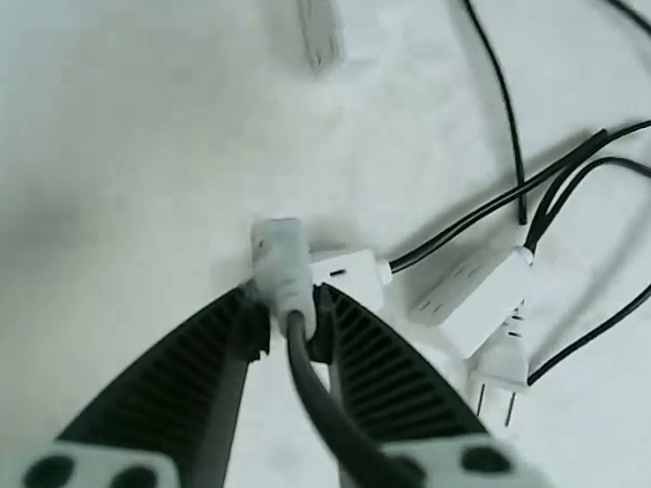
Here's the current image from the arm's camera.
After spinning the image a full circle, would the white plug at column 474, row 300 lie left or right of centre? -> right
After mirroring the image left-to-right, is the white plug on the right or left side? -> left
